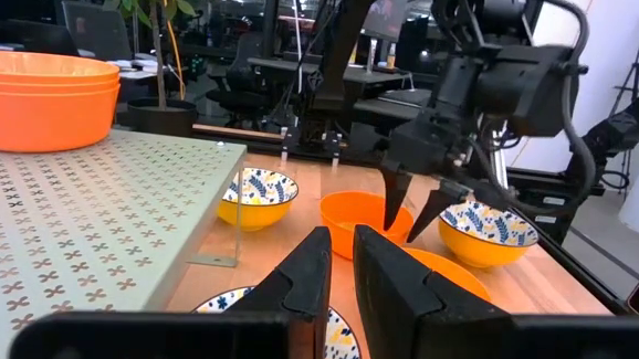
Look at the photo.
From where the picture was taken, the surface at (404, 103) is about 47.9 inches away.
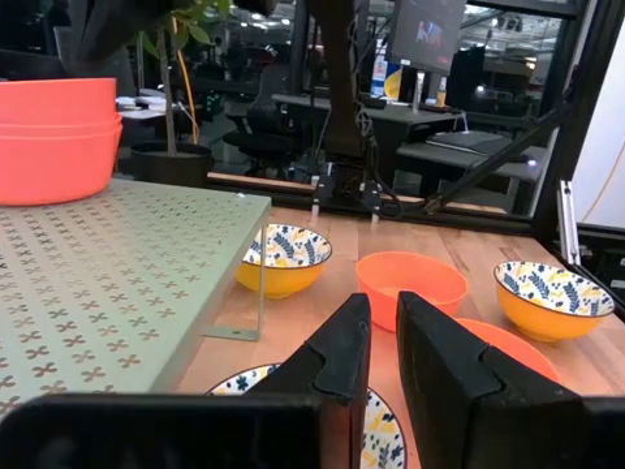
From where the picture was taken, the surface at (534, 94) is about 118.5 inches away.
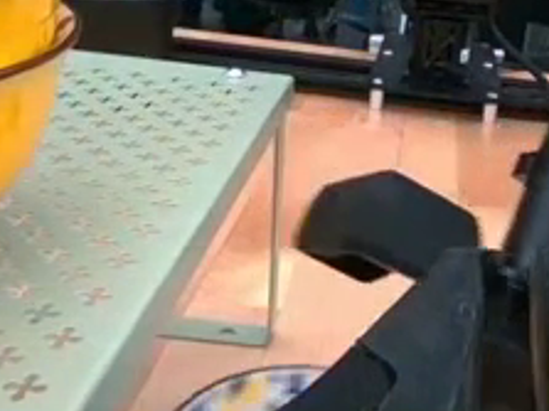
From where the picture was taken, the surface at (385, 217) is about 10.5 inches away.
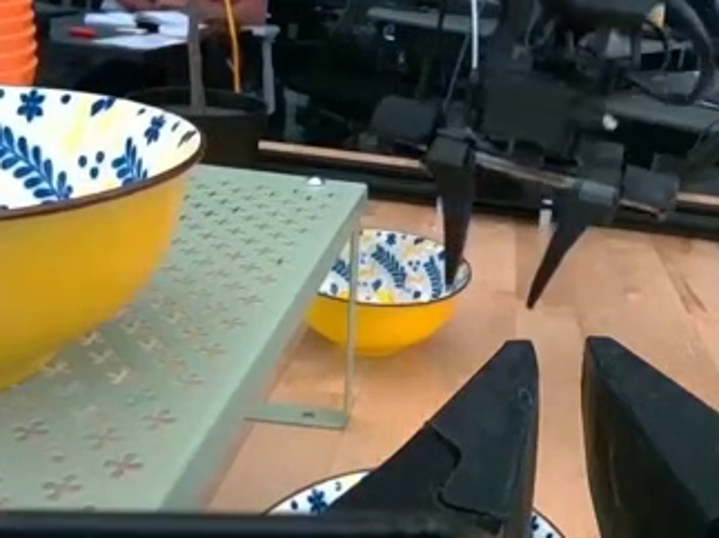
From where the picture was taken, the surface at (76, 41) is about 65.9 inches away.
